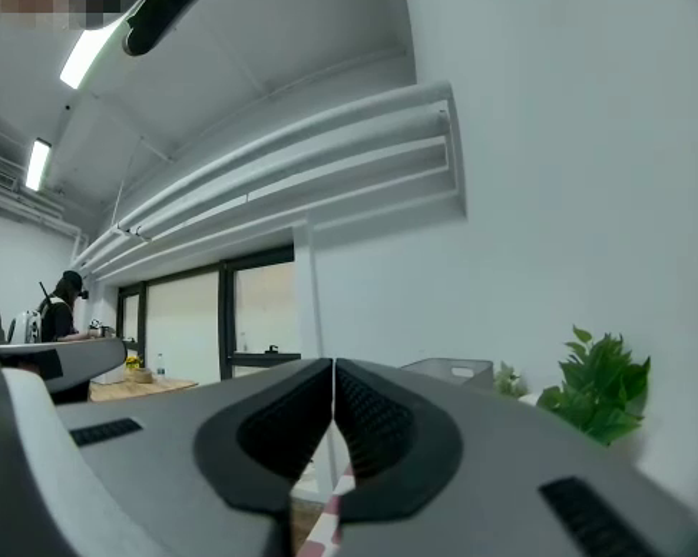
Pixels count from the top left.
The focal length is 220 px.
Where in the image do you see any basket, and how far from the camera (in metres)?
(447, 371), 0.6 meters

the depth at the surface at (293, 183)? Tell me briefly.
It's about 1.2 meters away.

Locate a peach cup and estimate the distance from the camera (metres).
I can't answer that: there isn't a peach cup in the photo.

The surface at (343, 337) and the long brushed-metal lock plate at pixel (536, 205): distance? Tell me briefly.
I can't spot any long brushed-metal lock plate.

